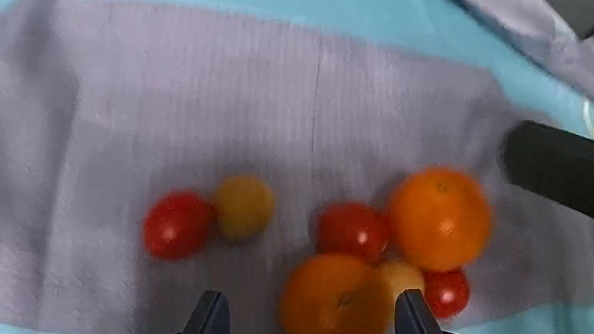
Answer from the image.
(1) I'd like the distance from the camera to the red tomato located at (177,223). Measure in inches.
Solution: About 5.8 in.
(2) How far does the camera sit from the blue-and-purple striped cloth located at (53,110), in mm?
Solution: Maybe 156 mm.
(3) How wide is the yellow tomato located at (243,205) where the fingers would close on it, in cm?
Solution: 2.4 cm or so.
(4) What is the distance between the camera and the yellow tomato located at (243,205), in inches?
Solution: 6.4 in, roughly.
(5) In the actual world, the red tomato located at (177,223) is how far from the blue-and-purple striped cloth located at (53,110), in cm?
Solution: About 8.3 cm, straight-line.
